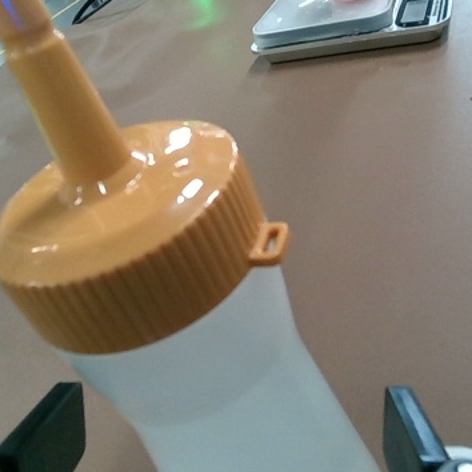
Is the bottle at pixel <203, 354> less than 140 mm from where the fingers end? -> Yep.
